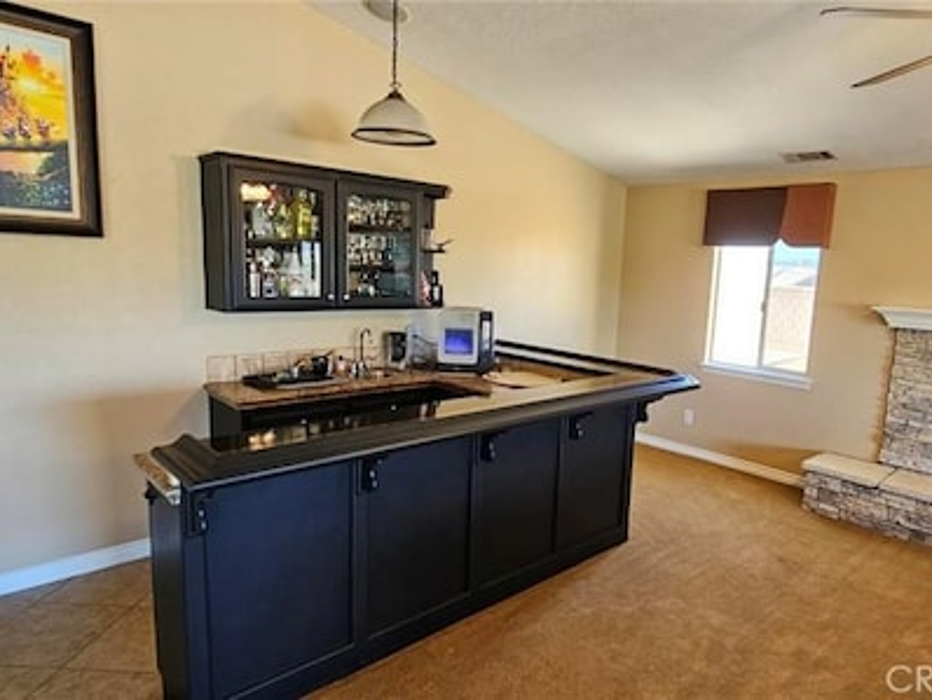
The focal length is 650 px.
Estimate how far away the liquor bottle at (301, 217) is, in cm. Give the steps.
Edge pixels: (302, 188), (303, 239)
Actual size ~ 26.2 cm
Size in pixels = sqrt((303 - 302)**2 + (239 - 188)**2) = 51 px
Distance from the camera = focal length * actual size / size in pixels = 650 * 26.2 / 51 = 333.9 cm
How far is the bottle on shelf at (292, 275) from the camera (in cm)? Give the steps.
Edge pixels: (295, 246), (294, 297)
Actual size ~ 26.3 cm
Size in pixels = sqrt((295 - 294)**2 + (297 - 246)**2) = 51 px
Distance from the camera = focal length * actual size / size in pixels = 650 * 26.3 / 51 = 335.2 cm
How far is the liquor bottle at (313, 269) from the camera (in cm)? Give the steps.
Edge pixels: (312, 241), (314, 298)
Actual size ~ 29.7 cm
Size in pixels = sqrt((314 - 312)**2 + (298 - 241)**2) = 57 px
Distance from the camera = focal length * actual size / size in pixels = 650 * 29.7 / 57 = 338.7 cm
